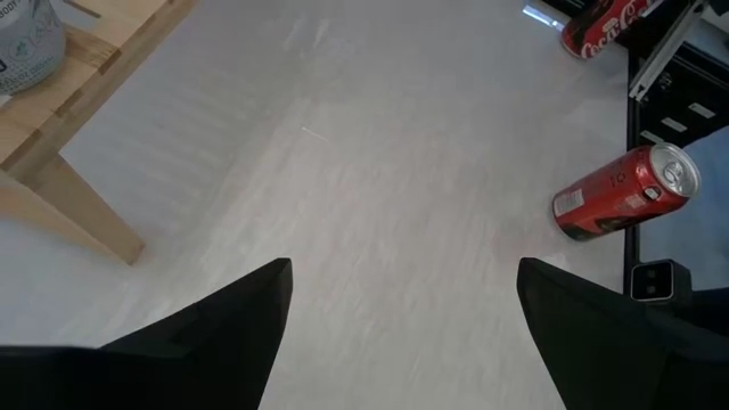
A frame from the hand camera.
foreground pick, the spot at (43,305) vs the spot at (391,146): the spot at (43,305)
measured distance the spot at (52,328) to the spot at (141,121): 18.1 centimeters
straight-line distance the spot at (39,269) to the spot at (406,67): 40.4 centimeters
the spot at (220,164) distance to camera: 33.9 centimeters
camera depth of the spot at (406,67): 44.9 centimeters
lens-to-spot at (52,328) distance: 26.1 centimeters
